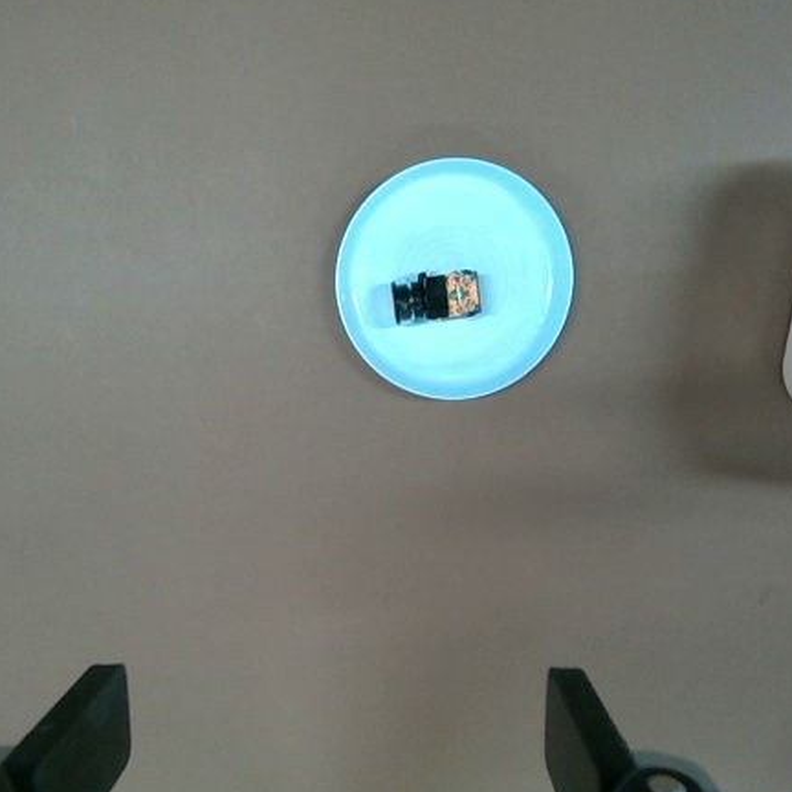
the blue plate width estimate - 187 mm
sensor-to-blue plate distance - 561 mm
